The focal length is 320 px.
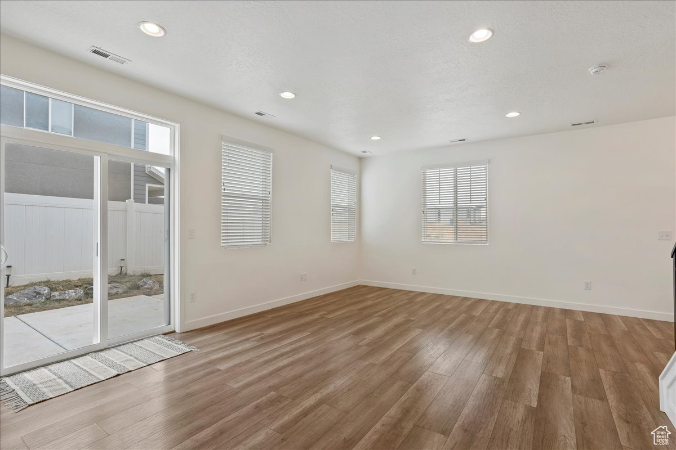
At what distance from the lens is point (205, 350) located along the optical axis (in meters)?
3.23

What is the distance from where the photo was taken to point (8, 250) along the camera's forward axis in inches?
106

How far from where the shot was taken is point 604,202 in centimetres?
475

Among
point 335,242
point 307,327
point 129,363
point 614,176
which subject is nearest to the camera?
point 129,363

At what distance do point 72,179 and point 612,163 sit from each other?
22.5ft

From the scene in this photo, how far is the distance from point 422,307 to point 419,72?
342cm

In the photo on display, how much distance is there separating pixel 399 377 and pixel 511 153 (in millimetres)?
4470

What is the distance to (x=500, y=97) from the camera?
3.72 meters

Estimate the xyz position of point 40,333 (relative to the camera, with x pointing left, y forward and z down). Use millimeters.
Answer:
(2748, 2926, 1001)

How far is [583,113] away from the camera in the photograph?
4.22 metres

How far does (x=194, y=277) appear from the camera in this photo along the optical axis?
3.91 meters

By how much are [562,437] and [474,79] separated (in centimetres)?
310

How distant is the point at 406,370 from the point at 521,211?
12.7 feet

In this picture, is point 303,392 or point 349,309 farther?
point 349,309

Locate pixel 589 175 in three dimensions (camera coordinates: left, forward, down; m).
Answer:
(-3.85, 4.86, -0.76)

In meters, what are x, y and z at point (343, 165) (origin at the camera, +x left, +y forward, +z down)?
(-0.12, 6.60, -1.25)

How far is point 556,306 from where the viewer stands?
16.6 ft

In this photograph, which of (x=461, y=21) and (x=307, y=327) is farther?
(x=307, y=327)

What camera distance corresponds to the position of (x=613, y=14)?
2.27 m

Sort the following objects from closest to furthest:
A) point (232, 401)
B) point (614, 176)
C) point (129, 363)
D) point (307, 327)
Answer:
1. point (232, 401)
2. point (129, 363)
3. point (307, 327)
4. point (614, 176)

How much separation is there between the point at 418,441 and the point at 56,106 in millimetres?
4038

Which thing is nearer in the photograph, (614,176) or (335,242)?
(614,176)

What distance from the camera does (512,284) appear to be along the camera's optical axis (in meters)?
5.40
